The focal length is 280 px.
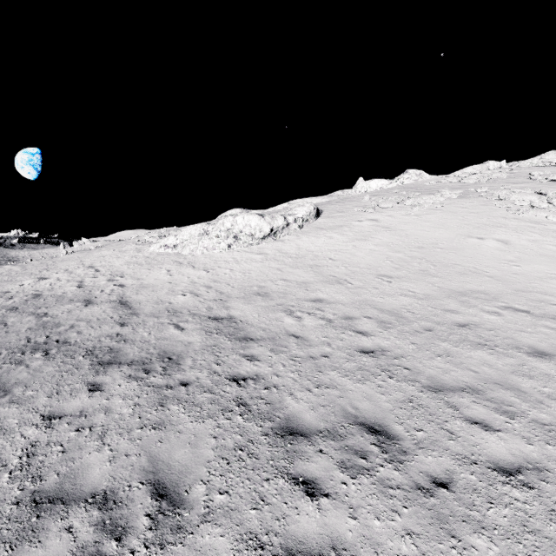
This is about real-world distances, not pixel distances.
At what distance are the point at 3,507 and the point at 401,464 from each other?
21.7 ft

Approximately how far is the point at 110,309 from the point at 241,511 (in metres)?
11.3

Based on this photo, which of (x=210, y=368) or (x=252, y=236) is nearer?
(x=210, y=368)

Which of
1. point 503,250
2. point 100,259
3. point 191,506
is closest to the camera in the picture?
point 191,506

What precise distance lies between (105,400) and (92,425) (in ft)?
2.63

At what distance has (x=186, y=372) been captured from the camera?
777 centimetres

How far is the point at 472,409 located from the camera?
6457mm

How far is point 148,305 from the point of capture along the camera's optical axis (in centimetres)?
1314

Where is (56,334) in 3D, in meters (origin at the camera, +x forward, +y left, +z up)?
(10.25, 8.18, -2.10)

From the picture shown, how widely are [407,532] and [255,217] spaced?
766 inches

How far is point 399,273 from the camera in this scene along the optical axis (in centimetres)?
1488

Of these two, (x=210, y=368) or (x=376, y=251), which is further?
(x=376, y=251)

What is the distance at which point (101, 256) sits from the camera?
1013 inches

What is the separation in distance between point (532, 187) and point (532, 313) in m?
23.0

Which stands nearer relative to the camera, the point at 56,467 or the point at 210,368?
the point at 56,467

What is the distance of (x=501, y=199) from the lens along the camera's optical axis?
2317 cm

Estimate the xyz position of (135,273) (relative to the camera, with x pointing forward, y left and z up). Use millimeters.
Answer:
(19016, 9775, 327)

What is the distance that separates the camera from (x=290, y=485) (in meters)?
4.72

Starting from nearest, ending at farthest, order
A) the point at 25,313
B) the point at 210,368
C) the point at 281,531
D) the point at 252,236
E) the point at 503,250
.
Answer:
the point at 281,531
the point at 210,368
the point at 25,313
the point at 503,250
the point at 252,236

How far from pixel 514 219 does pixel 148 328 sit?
964 inches

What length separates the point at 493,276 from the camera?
44.9ft

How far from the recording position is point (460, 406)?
6562mm

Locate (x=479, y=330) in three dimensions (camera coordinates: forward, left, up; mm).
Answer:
(9734, -7042, -1840)
